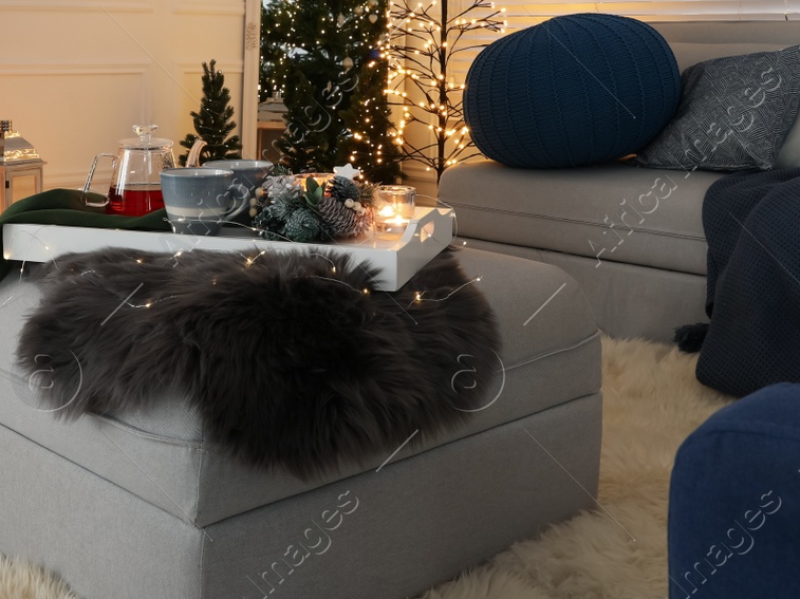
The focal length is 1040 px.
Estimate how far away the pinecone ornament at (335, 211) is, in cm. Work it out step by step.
Endpoints: (333, 195), (333, 239)
Real size ≈ 6.2 cm
Size in pixels = 239 − 195 = 44 px
Distance = focal length × real size ÷ size in pixels = 1040 × 6.2 ÷ 44 = 146.5 cm
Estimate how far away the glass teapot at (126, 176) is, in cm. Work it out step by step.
Endpoints: (136, 124), (136, 216)
Real size ≈ 14.9 cm
Size in pixels = 216 − 124 = 92 px
Distance = focal length × real size ÷ size in pixels = 1040 × 14.9 ÷ 92 = 168.4 cm
